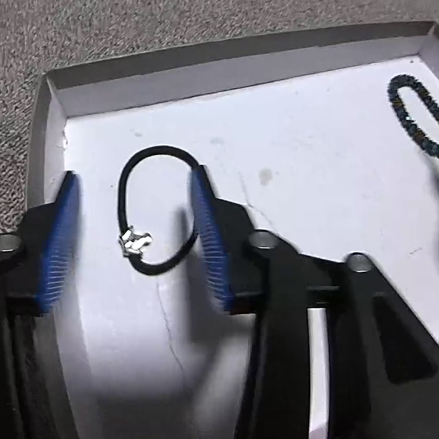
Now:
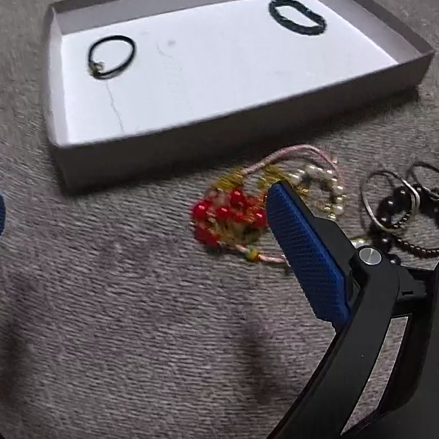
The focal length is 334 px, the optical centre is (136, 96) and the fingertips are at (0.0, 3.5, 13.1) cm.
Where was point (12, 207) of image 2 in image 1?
out of view
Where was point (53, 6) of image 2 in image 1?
[50, 76]
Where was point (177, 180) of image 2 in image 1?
out of view
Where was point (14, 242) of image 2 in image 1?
out of view
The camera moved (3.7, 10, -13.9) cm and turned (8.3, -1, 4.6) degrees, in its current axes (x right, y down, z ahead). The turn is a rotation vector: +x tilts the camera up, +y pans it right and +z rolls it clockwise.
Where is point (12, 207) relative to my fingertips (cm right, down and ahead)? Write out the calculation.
In image 1: out of view, so can't triangulate
Depth by eye ≈ 16.6 cm
Right of the camera ≈ -6.8 cm
Down from the camera ≈ 6.0 cm
Offset = (right, down, depth) - fingertips = (-6.8, 6.0, 16.6) - (0.0, 3.5, 13.1) = (-6.8, 2.5, 3.5) cm
Is that point where the fingertips would close? no
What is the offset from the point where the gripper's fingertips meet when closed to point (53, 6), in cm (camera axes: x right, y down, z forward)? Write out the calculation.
In image 1: (50, 76)
Lens distortion: small
Corrected for the turn = (50, 76) rotated by (-8.3, 1, -4.6) degrees = (57, 131)
Parallax in y = 131 - 6 = 125 px
Pixels from centre = 131 - 96 = 35 px
Depth = (focal length · move down - pixels from centre · move ahead) / parallax = (334 · 10 - 35 · (-13.9)) / 125 = (3340 - (-486.5)) / 125 = 3826.5 / 125 = 30.6 cm
Right of the camera ≈ -8.0 cm
Down from the camera ≈ -8.7 cm
Offset = (right, down, depth) - fingertips = (-8.0, -8.7, 30.6) - (0.0, 3.5, 13.1) = (-8.0, -12.2, 17.5) cm
Is that point where the fingertips would close? no
